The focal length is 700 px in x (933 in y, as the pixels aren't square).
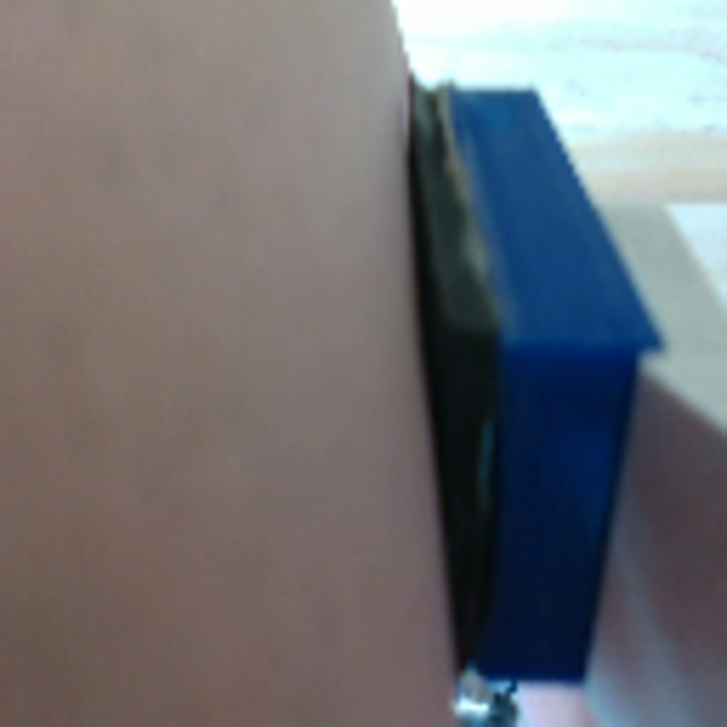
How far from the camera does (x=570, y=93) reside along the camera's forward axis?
0.387 meters

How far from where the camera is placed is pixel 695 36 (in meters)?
0.371

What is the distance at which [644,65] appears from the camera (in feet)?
1.243

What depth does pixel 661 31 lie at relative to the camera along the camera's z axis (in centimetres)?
37.0

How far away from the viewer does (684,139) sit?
399 mm

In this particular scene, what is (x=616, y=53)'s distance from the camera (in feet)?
1.234

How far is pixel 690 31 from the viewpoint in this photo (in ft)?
1.213
